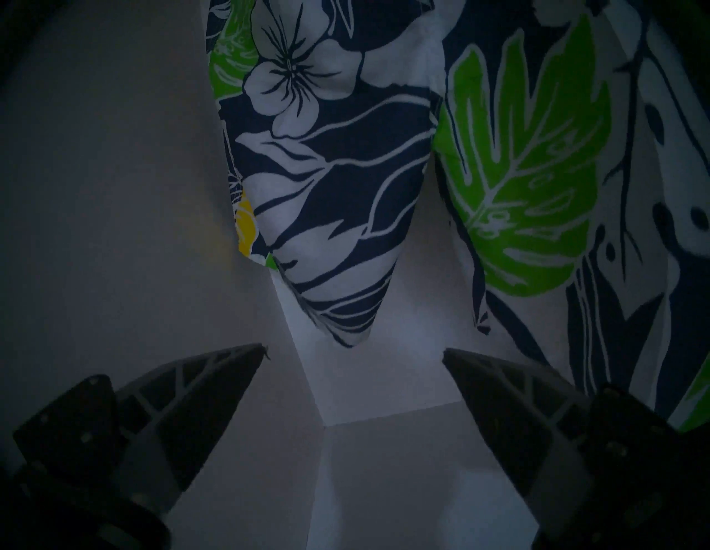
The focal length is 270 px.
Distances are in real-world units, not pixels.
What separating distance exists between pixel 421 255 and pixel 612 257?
333mm

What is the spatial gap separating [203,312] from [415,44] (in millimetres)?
276

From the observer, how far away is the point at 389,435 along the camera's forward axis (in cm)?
48.6

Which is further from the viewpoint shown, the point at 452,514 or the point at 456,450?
the point at 456,450

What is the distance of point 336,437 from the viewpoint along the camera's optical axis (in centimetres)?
51.2

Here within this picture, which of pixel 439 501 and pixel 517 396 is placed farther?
pixel 439 501

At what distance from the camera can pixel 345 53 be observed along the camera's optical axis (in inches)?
6.81

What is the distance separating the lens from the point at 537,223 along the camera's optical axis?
0.160 m

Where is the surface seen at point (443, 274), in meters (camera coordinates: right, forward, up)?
(0.155, 0.453, -0.002)

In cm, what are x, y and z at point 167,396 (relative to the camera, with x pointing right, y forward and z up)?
(-5.4, 7.1, -3.6)

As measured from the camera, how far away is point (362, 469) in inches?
16.93

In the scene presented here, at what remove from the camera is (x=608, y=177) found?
0.328 feet

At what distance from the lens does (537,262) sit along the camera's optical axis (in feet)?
0.555

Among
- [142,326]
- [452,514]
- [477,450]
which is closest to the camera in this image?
[142,326]

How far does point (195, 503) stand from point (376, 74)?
0.334 metres

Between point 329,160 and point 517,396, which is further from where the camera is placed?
point 329,160

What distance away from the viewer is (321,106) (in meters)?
0.207

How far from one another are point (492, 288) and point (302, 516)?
0.399 meters

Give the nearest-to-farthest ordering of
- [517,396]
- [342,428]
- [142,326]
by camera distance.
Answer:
[517,396] < [142,326] < [342,428]

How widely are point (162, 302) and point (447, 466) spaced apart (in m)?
0.462

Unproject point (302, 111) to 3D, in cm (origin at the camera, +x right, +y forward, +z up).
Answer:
(-4.2, 21.5, 13.6)

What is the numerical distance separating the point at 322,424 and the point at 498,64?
0.603m

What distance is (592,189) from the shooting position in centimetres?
11.4
